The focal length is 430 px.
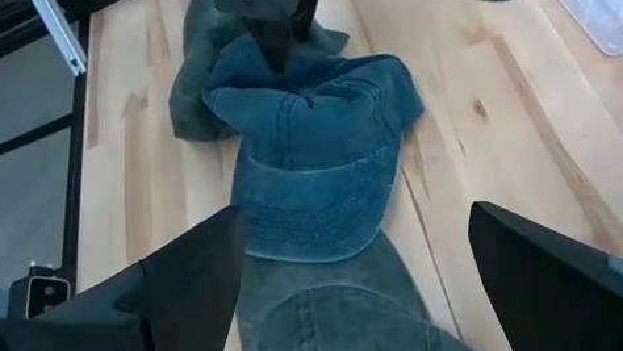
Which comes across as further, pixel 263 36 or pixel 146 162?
pixel 146 162

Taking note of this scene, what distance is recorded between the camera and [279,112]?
374mm

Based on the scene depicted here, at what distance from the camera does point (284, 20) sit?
0.30m

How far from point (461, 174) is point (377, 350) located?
0.566 feet

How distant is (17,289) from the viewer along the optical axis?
1.387 ft

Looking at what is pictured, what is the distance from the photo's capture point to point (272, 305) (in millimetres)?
343

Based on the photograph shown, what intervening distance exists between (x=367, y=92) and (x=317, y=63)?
0.249 ft

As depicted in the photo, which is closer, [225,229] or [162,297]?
[162,297]

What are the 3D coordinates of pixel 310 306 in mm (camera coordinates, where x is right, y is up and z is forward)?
(0, -96, 320)

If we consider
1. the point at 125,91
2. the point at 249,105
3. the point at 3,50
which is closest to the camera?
the point at 249,105

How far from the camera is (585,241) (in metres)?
0.32

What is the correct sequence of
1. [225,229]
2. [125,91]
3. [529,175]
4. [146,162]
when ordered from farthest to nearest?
[125,91]
[146,162]
[529,175]
[225,229]

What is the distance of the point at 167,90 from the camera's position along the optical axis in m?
0.53

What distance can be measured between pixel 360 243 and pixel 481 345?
11.6 centimetres

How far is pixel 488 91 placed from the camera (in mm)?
388

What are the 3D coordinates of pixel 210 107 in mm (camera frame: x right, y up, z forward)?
(-100, 68, 427)

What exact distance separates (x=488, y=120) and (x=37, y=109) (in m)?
2.21

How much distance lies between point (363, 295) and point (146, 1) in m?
0.52

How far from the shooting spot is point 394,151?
0.38 m

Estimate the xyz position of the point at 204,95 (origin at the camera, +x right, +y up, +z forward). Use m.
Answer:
(-0.107, 0.081, 0.432)

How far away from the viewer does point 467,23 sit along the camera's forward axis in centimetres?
42.1

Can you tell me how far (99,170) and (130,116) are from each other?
7.5cm

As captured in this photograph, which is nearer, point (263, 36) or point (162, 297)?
point (162, 297)
